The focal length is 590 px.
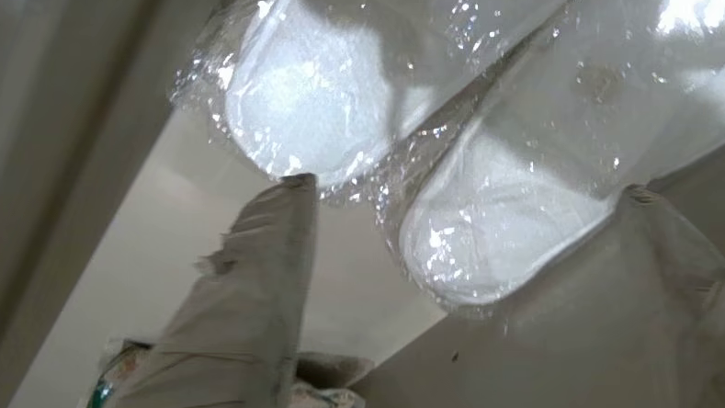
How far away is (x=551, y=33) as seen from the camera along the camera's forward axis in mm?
250

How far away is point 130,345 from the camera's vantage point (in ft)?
1.545

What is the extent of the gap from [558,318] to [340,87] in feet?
0.591

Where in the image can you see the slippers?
[607,121]

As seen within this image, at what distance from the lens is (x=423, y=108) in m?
0.288

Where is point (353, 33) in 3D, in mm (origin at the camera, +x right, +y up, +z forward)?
(-3, 75, 266)

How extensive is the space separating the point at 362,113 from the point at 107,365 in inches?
12.73

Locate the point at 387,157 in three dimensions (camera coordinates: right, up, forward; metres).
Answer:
(0.014, 0.024, 0.317)

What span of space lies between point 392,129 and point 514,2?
0.273 ft

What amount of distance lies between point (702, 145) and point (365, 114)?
0.159m

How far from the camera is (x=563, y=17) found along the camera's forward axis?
0.802 feet

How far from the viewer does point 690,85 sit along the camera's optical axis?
9.54 inches

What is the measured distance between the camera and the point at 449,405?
0.371m

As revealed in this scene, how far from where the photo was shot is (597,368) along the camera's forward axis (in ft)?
0.949

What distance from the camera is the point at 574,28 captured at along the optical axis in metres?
0.243
